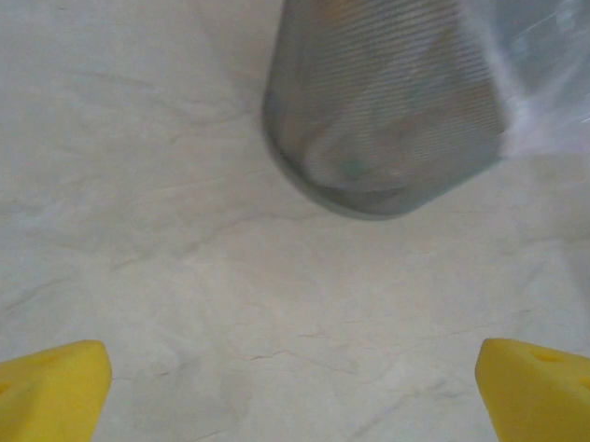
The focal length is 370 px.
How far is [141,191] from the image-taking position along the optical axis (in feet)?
1.022

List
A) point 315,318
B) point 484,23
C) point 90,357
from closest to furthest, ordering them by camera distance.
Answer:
point 90,357, point 484,23, point 315,318

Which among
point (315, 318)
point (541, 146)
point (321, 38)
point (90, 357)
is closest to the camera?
point (90, 357)

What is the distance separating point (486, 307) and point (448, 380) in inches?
3.47

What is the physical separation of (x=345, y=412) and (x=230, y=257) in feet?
0.515

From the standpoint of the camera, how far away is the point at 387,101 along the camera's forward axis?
214mm

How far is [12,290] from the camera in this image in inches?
10.20

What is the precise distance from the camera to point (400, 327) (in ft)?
1.093

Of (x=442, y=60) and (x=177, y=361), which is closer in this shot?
(x=442, y=60)

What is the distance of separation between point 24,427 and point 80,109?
32.6 cm

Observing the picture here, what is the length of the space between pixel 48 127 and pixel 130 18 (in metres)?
0.151

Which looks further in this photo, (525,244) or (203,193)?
(525,244)

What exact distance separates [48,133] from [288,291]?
0.808 feet

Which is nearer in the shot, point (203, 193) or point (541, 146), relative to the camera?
point (541, 146)

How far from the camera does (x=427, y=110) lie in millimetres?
209

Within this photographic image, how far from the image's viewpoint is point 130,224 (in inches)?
11.78

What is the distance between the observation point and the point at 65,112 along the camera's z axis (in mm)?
318

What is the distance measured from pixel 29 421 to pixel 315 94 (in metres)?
0.232

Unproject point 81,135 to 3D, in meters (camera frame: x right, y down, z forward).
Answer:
(-0.186, -0.074, 0.314)

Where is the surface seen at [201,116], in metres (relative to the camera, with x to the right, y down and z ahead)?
(-0.091, -0.102, 0.355)

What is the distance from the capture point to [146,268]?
0.953 ft

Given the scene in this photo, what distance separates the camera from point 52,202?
28.8 centimetres

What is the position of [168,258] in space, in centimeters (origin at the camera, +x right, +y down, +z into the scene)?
(-10.3, 3.1, 29.8)
